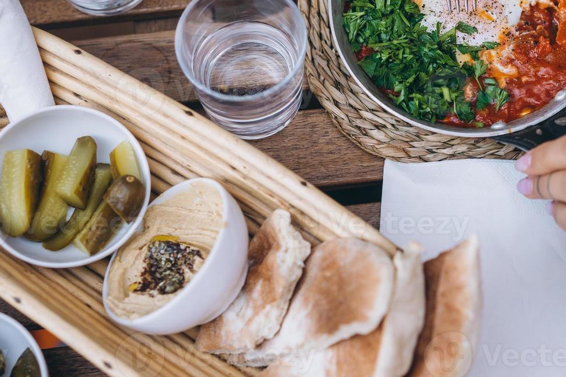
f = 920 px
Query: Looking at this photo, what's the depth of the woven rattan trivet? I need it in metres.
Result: 0.610 m.
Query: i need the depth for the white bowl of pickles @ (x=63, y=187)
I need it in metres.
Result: 0.555 m.
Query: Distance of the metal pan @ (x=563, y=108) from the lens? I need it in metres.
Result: 0.575 m.
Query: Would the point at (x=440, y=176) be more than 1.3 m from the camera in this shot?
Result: Nope.
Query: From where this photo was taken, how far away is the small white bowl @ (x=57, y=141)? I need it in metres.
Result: 0.583 m.
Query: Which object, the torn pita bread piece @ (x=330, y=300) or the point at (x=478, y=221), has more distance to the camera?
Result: The point at (x=478, y=221).
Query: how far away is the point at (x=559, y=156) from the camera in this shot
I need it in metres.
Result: 0.535 m.
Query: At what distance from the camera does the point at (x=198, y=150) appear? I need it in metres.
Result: 0.558 m.
